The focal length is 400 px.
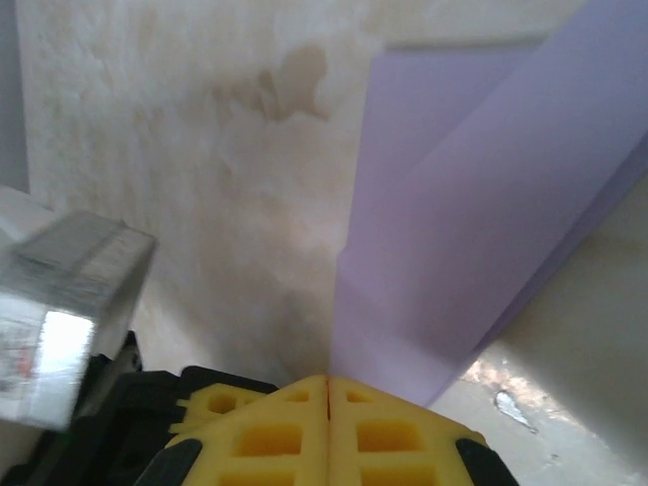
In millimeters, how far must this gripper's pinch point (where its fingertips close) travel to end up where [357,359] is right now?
43

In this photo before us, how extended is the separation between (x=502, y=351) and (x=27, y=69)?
579 mm

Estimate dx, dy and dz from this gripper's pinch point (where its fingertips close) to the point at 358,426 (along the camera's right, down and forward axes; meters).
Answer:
(0.005, -0.004, -0.024)

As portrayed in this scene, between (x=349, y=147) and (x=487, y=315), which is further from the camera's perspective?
(x=349, y=147)

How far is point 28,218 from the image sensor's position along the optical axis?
0.314 ft

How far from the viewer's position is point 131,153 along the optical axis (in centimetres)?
26.7

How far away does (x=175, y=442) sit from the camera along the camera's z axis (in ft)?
0.210

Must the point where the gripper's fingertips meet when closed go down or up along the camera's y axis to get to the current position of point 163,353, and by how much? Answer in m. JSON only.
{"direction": "down", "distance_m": 0.035}

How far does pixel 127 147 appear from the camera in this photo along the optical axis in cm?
27.0

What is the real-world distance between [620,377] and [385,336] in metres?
0.059

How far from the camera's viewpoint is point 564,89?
8.6 centimetres

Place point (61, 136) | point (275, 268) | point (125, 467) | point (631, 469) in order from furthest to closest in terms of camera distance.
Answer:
point (61, 136)
point (275, 268)
point (125, 467)
point (631, 469)

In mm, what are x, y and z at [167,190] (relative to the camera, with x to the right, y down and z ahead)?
(-92, -33, 233)

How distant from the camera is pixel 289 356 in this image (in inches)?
6.65

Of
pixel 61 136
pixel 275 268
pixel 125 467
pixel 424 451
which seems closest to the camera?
pixel 424 451

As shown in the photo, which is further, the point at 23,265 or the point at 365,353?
the point at 365,353

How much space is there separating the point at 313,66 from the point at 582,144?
92mm

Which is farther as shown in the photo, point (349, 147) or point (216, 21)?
point (216, 21)

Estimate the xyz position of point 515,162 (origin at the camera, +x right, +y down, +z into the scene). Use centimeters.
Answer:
(4.5, -2.0, 9.3)

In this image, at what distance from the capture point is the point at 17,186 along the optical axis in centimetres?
55.4

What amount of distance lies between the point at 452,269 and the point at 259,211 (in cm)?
9.4

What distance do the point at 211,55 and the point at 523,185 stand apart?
0.516 ft

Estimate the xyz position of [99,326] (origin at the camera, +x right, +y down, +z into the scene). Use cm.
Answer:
(-5.0, 1.8, 8.8)

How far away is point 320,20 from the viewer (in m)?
0.137

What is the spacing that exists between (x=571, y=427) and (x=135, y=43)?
28.8 cm

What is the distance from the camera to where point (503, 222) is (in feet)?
0.310

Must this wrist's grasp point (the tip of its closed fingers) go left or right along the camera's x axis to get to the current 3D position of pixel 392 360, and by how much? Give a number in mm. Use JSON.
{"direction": "right", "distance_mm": 20}
